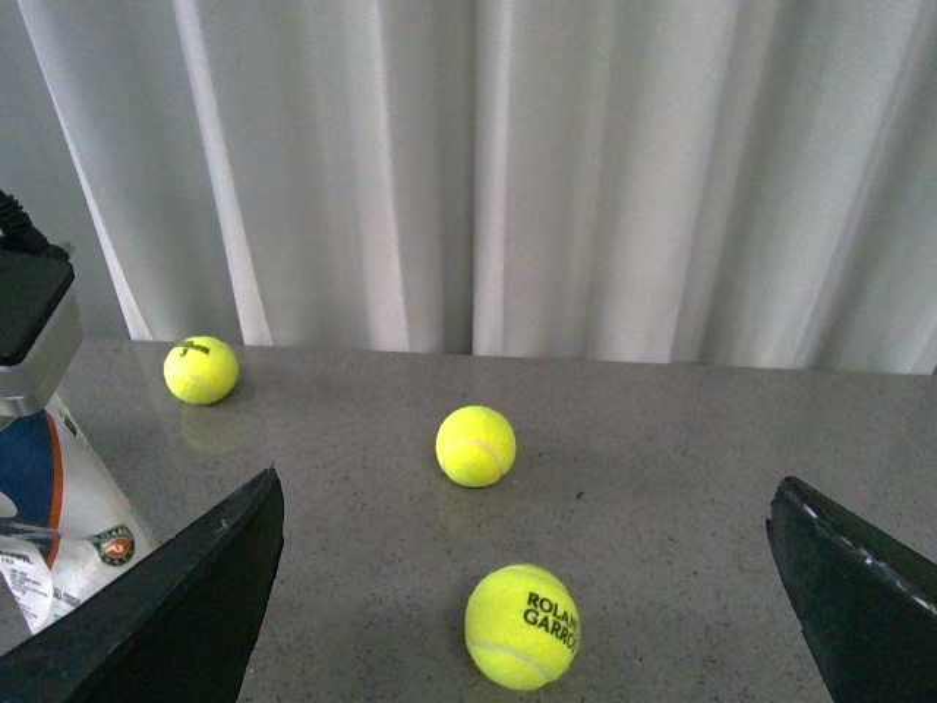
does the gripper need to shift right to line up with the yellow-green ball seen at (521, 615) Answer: Yes
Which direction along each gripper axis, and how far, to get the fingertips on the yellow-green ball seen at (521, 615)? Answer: 0.021 m right, 0.216 m down and 0.133 m forward
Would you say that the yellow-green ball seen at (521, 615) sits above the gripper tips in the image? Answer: No
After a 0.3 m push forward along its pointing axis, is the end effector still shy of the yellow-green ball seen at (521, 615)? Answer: No
